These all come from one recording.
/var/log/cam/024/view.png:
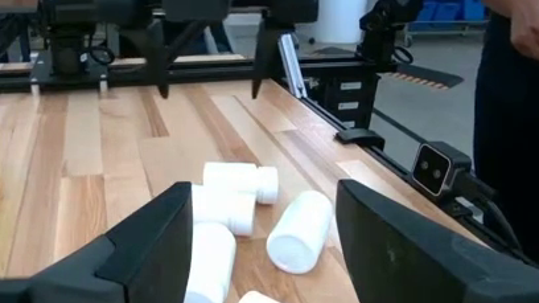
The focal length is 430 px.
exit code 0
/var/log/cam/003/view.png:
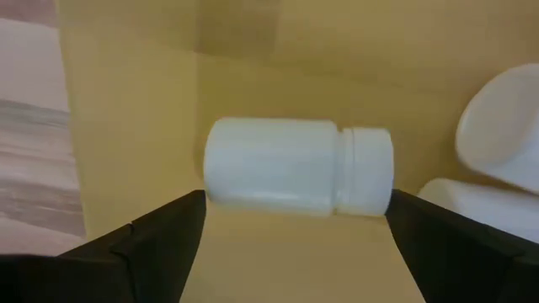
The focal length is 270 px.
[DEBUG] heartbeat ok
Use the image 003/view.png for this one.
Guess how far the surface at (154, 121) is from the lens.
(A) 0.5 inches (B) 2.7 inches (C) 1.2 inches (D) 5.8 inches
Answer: (D)
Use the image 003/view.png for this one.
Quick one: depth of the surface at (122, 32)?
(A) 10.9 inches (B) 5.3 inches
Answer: (B)
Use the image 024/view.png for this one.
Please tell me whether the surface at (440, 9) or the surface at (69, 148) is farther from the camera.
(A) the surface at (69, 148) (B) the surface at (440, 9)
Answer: (B)
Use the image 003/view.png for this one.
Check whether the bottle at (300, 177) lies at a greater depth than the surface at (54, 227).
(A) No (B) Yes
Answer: (A)
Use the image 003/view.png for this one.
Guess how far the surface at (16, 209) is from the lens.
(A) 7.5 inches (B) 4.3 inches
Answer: (A)
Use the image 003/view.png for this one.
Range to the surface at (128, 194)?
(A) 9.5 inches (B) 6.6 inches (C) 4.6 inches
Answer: (B)
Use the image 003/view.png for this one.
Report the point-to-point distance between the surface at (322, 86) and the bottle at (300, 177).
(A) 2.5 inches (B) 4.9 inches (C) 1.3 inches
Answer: (A)
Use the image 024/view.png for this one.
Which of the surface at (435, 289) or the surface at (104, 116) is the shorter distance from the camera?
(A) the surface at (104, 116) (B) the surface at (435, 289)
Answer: (B)
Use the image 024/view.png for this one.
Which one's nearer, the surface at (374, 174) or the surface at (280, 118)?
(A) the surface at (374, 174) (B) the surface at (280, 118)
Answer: (A)
